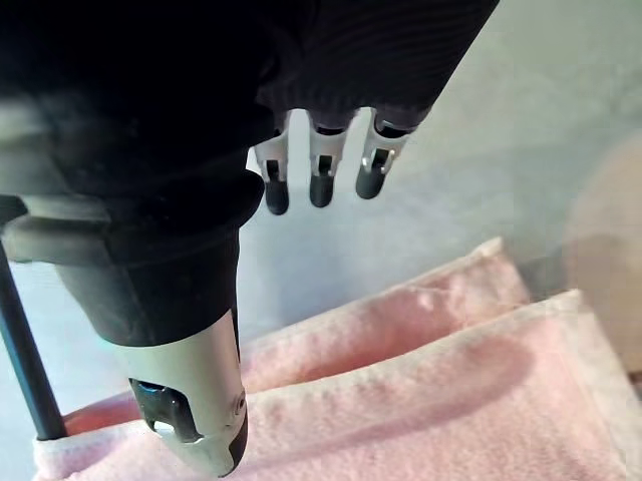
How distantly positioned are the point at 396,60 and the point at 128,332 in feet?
0.284

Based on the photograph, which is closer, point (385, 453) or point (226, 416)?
point (226, 416)

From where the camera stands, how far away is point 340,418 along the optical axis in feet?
0.694

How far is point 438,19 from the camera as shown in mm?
62

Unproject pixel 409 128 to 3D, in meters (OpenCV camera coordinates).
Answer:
(0.036, -0.046, 0.112)

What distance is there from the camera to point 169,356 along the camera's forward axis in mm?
69

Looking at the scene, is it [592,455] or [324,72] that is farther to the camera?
[592,455]

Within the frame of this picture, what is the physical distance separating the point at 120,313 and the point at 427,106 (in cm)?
10.0

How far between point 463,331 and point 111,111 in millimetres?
241

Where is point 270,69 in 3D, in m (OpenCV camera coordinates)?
(-0.008, -0.033, 0.054)

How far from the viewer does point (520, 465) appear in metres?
0.204

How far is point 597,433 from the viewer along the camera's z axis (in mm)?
205

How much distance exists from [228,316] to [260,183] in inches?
1.38

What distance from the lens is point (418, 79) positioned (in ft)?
0.260

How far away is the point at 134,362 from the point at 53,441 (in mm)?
234

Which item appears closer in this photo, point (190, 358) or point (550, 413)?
point (190, 358)

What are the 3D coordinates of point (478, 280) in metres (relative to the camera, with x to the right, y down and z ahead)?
(0.127, 0.021, 0.231)

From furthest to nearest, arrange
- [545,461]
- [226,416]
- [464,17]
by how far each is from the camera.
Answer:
[545,461], [226,416], [464,17]

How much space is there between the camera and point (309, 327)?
238 millimetres

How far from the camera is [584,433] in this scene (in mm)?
206

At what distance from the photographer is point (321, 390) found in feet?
0.701

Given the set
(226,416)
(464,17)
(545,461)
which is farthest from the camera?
(545,461)

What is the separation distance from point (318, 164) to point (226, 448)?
0.121 m
